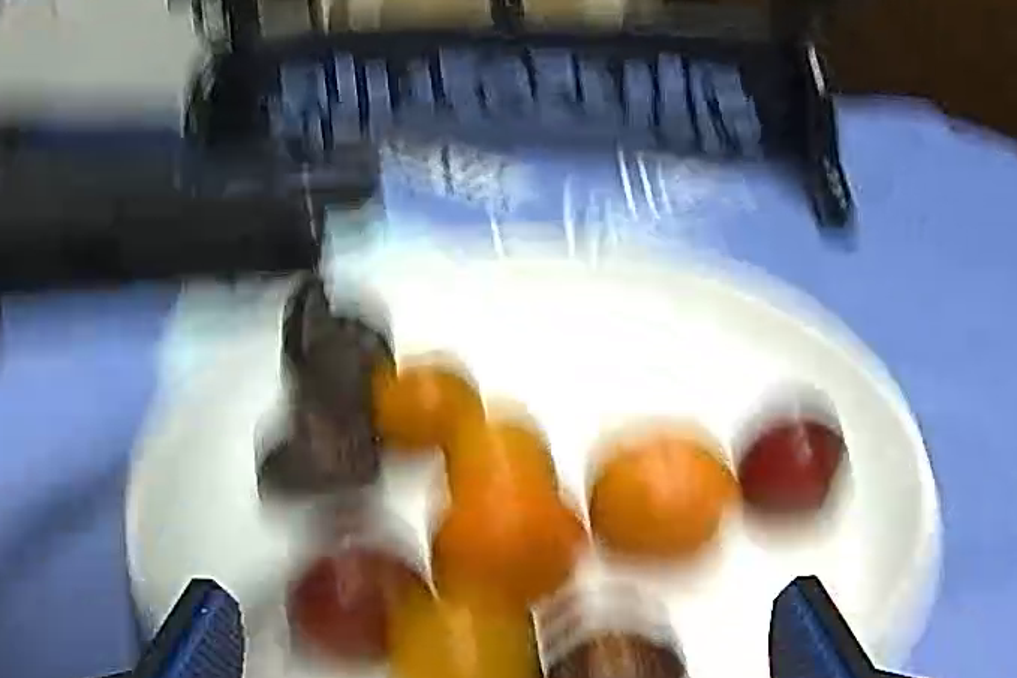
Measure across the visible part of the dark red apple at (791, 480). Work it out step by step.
True span ≈ 3.2 cm
Endpoints: (791, 412), (791, 517)
Span in the image = 517 − 412 = 105 px
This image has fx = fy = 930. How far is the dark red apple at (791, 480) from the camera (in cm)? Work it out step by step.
Depth = focal length × true span ÷ span in the image = 930 × 3.2 ÷ 105 = 28.3 cm
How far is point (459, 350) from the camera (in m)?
0.37
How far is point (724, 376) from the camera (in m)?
0.35
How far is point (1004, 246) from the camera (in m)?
0.46
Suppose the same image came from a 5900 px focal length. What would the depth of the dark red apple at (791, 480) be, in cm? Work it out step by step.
Depth = focal length × true span ÷ span in the image = 5900 × 3.2 ÷ 105 = 179.8 cm
